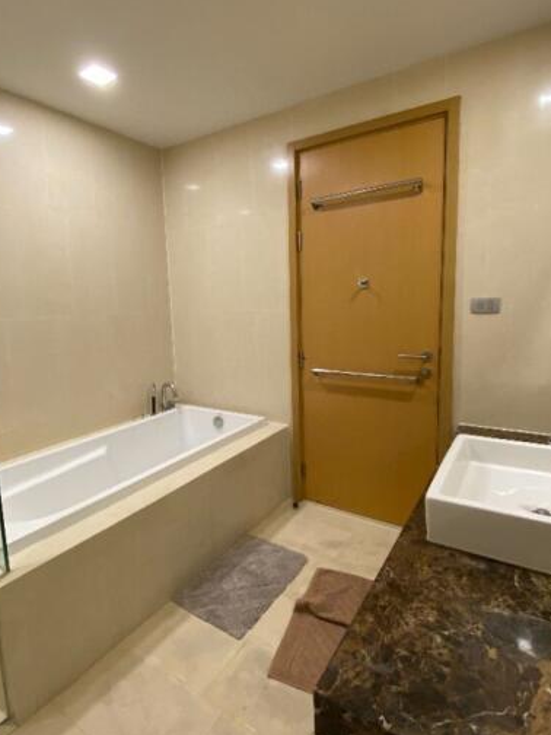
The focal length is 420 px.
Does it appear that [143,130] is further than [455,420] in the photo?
Yes

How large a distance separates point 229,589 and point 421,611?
136 centimetres

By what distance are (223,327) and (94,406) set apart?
1.00 m

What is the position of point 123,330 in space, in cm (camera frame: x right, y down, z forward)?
(-104, -26, 283)

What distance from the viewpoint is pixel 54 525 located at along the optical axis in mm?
1592

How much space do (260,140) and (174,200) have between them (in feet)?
2.63

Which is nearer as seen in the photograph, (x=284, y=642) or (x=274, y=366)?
(x=284, y=642)

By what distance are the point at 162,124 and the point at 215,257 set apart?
87cm

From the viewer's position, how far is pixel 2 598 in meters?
1.33

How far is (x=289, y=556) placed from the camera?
231 centimetres

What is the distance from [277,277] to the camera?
2651 millimetres

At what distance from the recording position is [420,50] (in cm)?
193

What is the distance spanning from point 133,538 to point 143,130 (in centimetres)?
244

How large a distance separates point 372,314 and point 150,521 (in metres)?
1.54

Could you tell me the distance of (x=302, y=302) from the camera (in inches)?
102

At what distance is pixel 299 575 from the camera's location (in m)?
2.17

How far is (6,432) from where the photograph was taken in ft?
7.29

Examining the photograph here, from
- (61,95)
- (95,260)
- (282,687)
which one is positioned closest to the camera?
(282,687)

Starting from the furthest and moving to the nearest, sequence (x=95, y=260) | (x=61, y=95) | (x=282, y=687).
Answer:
(x=95, y=260)
(x=61, y=95)
(x=282, y=687)

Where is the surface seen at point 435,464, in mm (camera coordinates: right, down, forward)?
(847, 513, 2328)

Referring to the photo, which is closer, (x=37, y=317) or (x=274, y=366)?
(x=37, y=317)

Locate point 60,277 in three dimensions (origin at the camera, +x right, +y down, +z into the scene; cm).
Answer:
(-127, -53, 242)

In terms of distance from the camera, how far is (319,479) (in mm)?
2751
